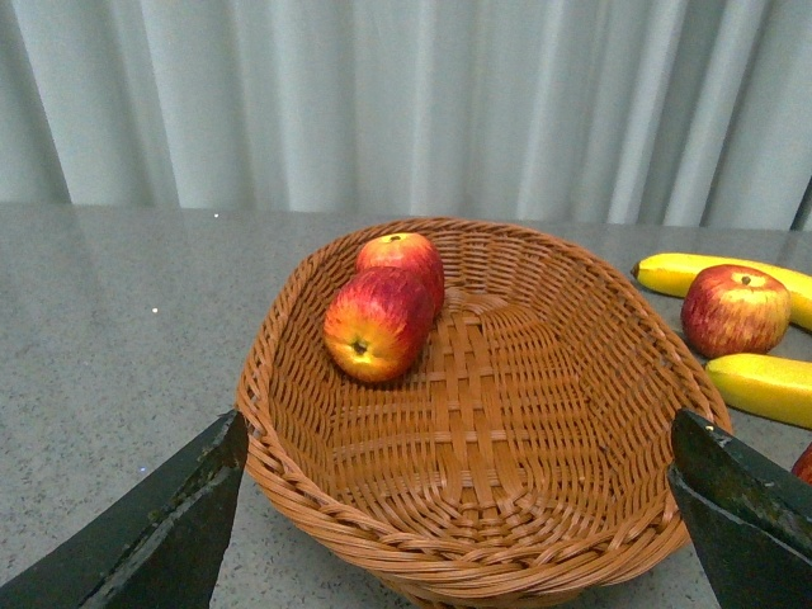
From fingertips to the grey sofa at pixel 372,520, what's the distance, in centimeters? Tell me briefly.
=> This photo doesn't show any grey sofa.
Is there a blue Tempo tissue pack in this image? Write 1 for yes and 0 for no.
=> 0
